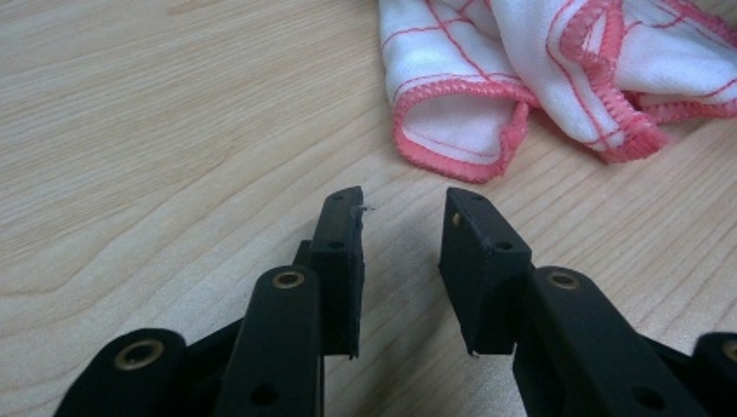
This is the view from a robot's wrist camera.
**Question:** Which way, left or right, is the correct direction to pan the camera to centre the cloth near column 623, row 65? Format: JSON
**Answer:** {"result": "right"}

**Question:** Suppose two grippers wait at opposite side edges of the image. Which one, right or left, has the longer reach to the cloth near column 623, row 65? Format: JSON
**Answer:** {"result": "left"}

